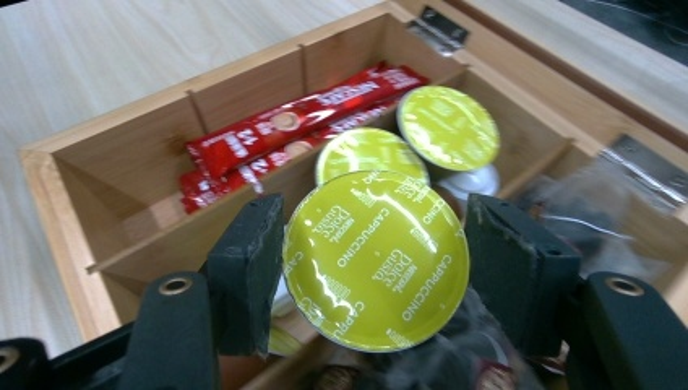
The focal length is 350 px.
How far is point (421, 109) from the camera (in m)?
0.18
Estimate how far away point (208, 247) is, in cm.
16.2
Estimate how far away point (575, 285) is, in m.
0.07
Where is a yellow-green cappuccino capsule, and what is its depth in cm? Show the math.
Pixel: (375, 255)
Endpoints: (283, 261), (469, 261)
Size in the image = 469 - 283 = 186 px
Actual size ≈ 4.9 cm
Depth = focal length * actual size / size in the image = 350 * 4.9 / 186 = 9.2 cm
